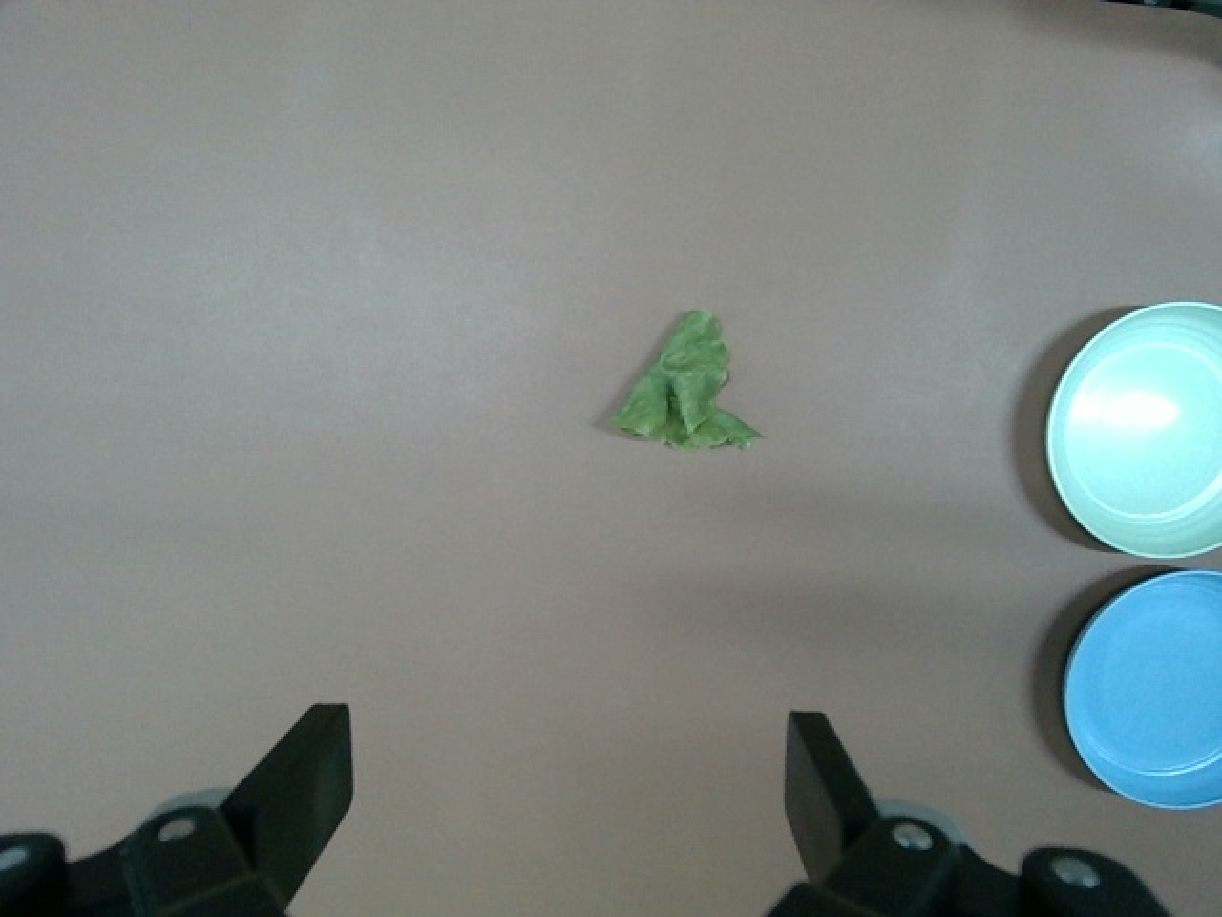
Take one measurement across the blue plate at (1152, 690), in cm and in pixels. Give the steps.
Physical size ≈ 18.3 cm
Opposite edges: (1141, 581), (1141, 803)
Size in pixels = 803 - 581 = 222 px
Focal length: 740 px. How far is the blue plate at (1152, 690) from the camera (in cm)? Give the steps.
Distance from the camera = focal length · physical size / size in pixels = 740 · 18.3 / 222 = 61.0 cm
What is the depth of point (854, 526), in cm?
59.1
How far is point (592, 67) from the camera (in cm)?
55.5
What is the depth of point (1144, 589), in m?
0.583
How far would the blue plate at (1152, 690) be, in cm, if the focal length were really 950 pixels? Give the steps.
Distance from the camera = focal length · physical size / size in pixels = 950 · 18.3 / 222 = 78.3 cm
